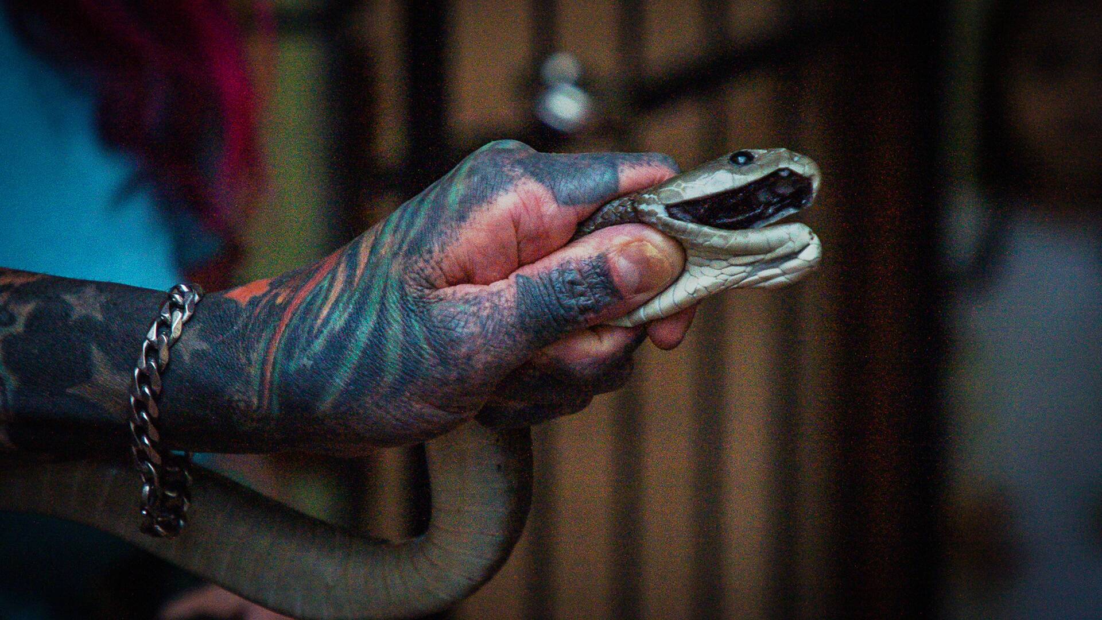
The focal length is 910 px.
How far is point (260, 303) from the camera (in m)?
0.264
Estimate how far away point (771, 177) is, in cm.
23.7
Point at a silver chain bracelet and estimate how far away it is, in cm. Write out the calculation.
Position in the image: (146, 415)
Edges: (156, 536), (172, 287)
Apparent size = √((172 - 156)² + (536 - 287)²) = 250 px
Real size ≈ 7.2 cm
Depth = focal length · real size / apparent size = 910 · 7.2 / 250 = 26.2 cm
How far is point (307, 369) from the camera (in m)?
0.245
